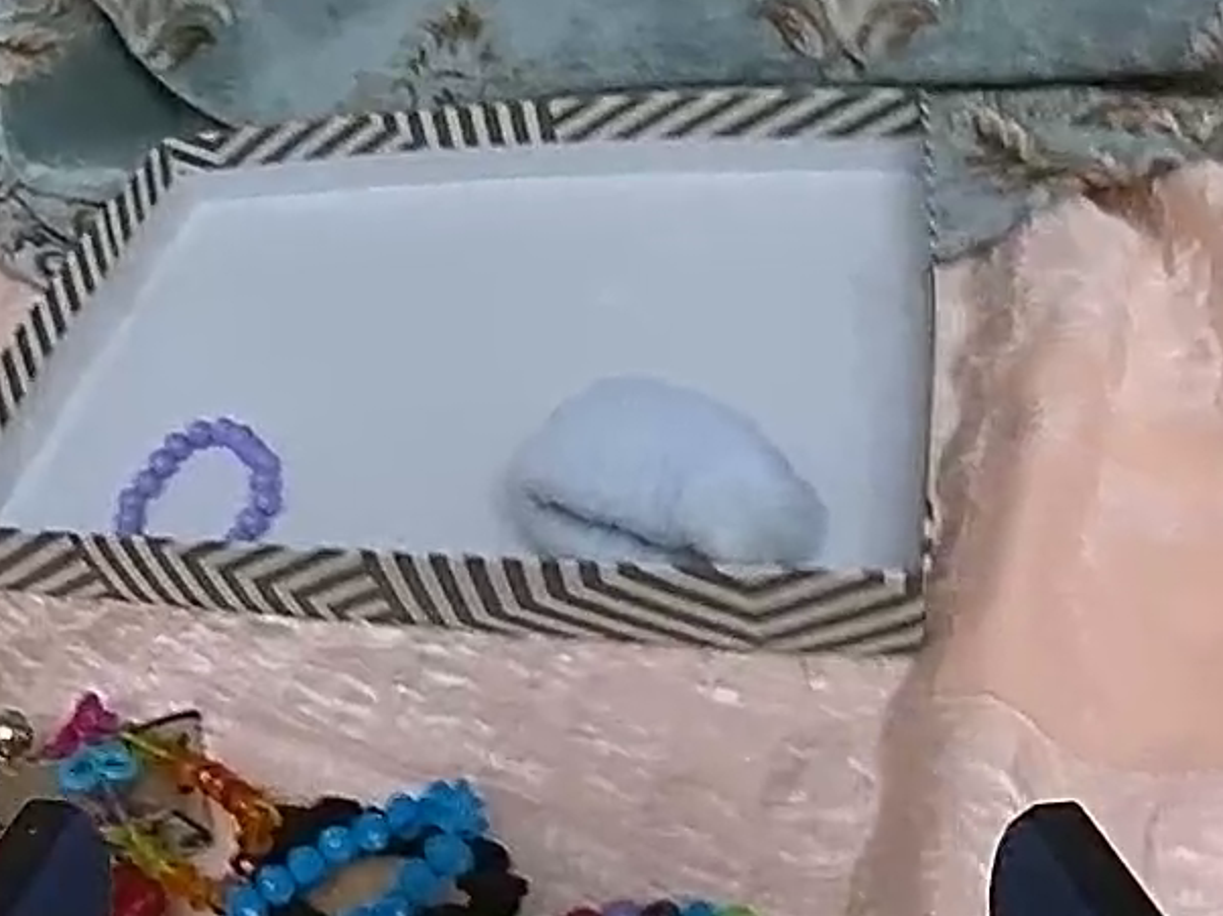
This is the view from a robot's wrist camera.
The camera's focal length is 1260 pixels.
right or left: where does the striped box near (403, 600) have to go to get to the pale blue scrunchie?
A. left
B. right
B
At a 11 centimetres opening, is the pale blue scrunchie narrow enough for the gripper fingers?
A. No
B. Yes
B
